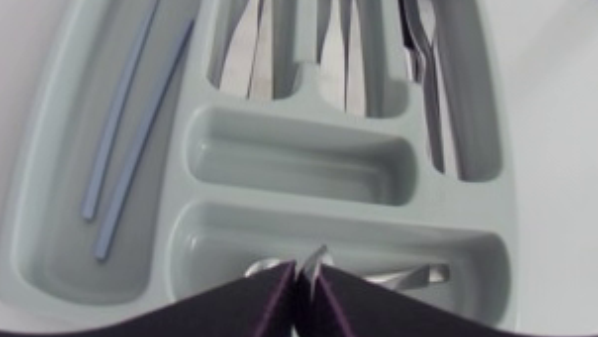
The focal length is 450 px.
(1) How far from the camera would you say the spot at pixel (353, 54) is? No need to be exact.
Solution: 32 centimeters.
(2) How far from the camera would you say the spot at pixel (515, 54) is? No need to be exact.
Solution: 37 centimeters.
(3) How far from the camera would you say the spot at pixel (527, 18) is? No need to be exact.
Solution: 40 centimeters.
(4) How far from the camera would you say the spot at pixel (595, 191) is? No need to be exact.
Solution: 33 centimeters.
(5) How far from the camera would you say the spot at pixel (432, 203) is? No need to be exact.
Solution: 24 centimeters.
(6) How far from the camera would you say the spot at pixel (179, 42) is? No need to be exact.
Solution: 29 centimeters.
